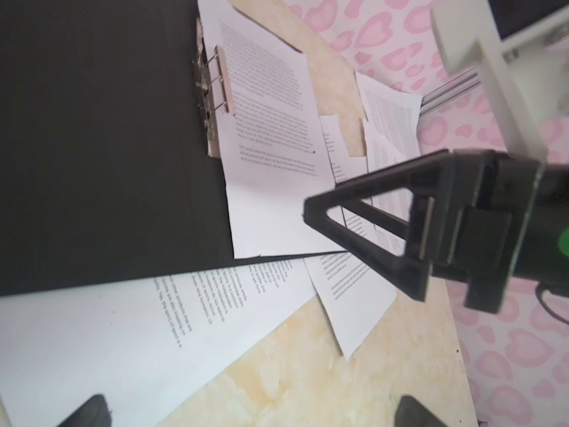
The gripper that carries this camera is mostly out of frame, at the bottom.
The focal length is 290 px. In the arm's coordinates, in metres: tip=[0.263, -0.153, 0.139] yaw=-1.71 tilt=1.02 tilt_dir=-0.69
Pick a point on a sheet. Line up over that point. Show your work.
Sheet: at (140, 340)
Where the gripper would land: (113, 388)
Offset right in the picture ≈ 0.013 m
Offset up in the picture ≈ 0.027 m
Picture right, in the arm's axes = (cos(yaw), sin(yaw)) = (cos(-1.71), sin(-1.71)) = (-0.139, -0.990)
Picture up, in the arm's axes = (-sin(yaw), cos(yaw)) = (0.990, -0.139)
Move = offset right · picture right + offset up · picture up = 0.013 · (-0.139, -0.990) + 0.027 · (0.990, -0.139) = (0.025, -0.017) m
Target = tip + move = (0.263, -0.153) + (0.025, -0.017) = (0.288, -0.170) m
Length of the move = √(0.025² + (-0.017)²) = 0.030 m
Lined up already (within 0.02 m)? 0.030 ≥ 0.02, so no
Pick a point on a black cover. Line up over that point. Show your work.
Black cover: at (33, 174)
Where the gripper would land: (113, 388)
Offset right in the picture ≈ -0.067 m
Offset up in the picture ≈ 0.119 m
Picture right, in the arm's axes = (cos(yaw), sin(yaw)) = (cos(-1.71), sin(-1.71)) = (-0.139, -0.990)
Picture up, in the arm's axes = (-sin(yaw), cos(yaw)) = (0.990, -0.139)
Move = offset right · picture right + offset up · picture up = -0.067 · (-0.139, -0.990) + 0.119 · (0.990, -0.139) = (0.127, 0.050) m
Target = tip + move = (0.263, -0.153) + (0.127, 0.050) = (0.390, -0.103) m
Length of the move = √(0.127² + 0.050²) = 0.136 m
Lined up already (within 0.02 m)? 0.136 ≥ 0.02, so no
